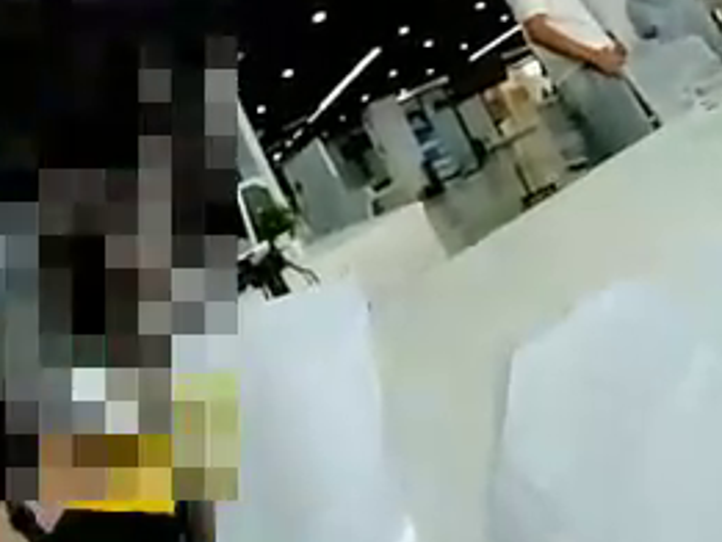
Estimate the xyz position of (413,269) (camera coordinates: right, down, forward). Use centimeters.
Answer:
(19.7, -0.5, 219.3)

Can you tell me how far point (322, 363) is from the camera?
370 mm

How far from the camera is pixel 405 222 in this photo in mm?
2194

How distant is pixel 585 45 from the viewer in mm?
1920

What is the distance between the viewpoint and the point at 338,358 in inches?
14.44

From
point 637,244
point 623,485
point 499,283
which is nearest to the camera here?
point 623,485

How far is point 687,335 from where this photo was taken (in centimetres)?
27.8

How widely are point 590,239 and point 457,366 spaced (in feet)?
0.748

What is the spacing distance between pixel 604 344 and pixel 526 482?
12.5 centimetres

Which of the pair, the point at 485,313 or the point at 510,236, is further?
the point at 510,236

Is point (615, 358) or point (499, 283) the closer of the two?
point (615, 358)

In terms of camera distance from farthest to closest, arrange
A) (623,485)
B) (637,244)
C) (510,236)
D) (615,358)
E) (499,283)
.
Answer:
1. (510,236)
2. (499,283)
3. (637,244)
4. (615,358)
5. (623,485)

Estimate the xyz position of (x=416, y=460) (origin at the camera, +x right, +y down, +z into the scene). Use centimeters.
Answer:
(2.8, 11.1, 32.8)

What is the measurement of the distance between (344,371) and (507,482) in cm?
13.2

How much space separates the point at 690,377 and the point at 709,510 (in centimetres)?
9.6

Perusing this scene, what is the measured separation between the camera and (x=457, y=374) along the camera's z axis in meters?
0.420

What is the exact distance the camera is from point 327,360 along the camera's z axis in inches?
14.53

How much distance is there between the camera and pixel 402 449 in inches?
13.81

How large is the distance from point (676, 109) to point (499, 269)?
1.115 meters

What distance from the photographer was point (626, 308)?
1.182 ft

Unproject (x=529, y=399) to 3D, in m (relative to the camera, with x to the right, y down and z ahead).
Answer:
(0.094, 0.075, 0.320)

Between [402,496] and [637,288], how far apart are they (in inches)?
8.69
